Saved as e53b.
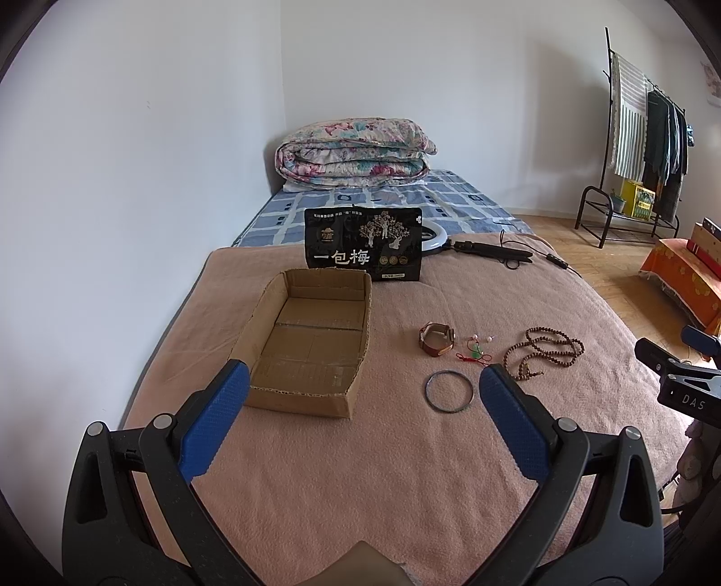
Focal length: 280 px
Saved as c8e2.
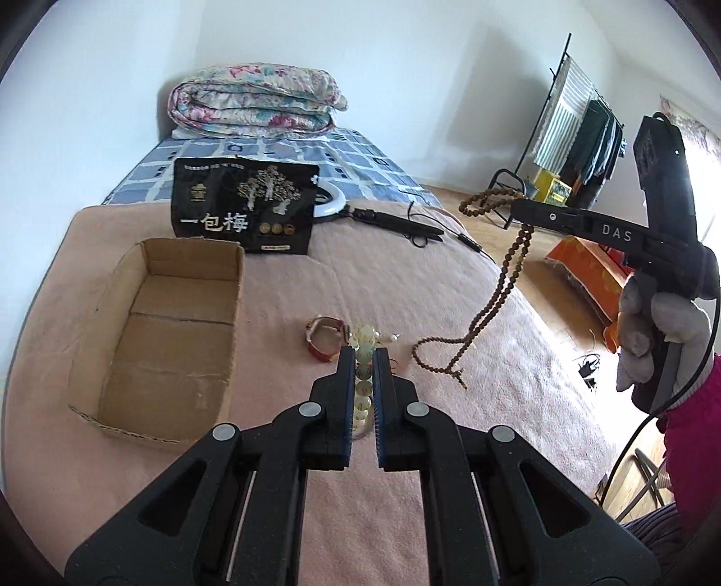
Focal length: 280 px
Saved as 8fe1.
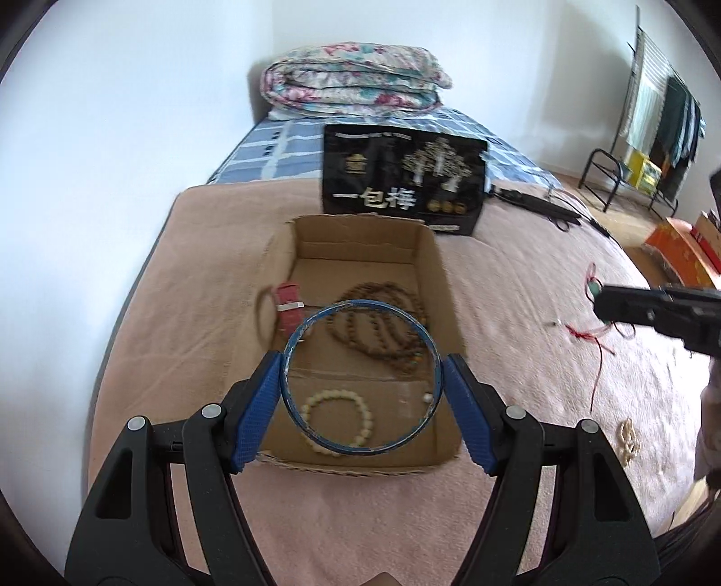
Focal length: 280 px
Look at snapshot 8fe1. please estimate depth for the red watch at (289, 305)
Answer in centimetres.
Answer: 23.0cm.
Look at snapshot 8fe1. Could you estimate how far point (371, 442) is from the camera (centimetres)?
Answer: 20.0cm.
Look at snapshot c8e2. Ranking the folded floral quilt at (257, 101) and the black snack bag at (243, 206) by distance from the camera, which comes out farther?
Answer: The folded floral quilt.
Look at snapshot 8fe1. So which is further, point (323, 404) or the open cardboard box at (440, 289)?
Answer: The open cardboard box at (440, 289).
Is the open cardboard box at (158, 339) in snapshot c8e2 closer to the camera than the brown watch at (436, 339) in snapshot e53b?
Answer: Yes.
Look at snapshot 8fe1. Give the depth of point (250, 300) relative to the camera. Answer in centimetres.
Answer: 22.9cm.
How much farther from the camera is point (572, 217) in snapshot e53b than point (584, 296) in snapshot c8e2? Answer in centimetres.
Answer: 45.0cm.
